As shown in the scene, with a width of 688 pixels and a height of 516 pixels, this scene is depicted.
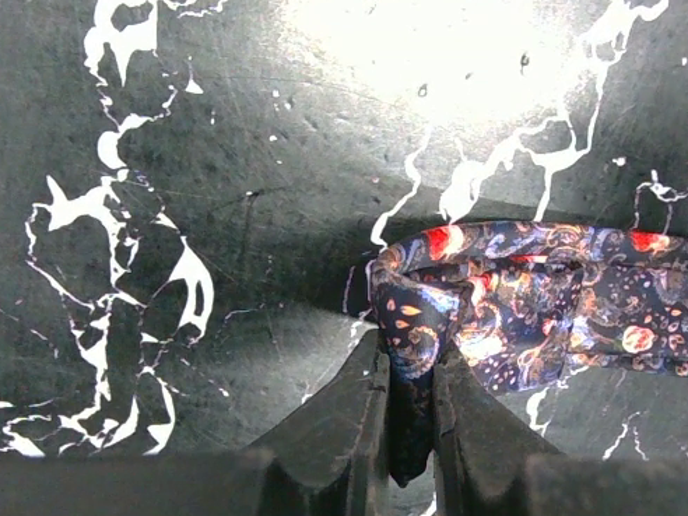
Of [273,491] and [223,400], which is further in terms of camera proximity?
[223,400]

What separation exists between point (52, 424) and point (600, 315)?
0.180 meters

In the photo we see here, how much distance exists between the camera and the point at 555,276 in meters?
0.177

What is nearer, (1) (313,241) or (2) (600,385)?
(1) (313,241)

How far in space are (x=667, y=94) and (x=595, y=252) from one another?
0.060 meters

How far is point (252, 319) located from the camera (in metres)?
0.193

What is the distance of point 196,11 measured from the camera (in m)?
0.170

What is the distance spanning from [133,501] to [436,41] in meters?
0.171

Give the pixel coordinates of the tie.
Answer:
[568,306]

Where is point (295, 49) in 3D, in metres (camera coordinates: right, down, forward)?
(-0.013, -0.059, 0.176)

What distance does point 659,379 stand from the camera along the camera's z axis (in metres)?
0.222

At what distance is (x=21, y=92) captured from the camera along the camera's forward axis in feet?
0.556

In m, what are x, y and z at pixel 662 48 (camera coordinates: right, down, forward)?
(0.106, -0.070, 0.190)

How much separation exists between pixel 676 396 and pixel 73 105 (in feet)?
0.761

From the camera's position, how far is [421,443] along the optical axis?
129 millimetres

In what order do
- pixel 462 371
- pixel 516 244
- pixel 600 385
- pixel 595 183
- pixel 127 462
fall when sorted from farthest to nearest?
pixel 600 385, pixel 595 183, pixel 516 244, pixel 462 371, pixel 127 462

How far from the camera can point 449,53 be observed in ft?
0.595

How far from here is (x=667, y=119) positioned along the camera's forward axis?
0.196 m
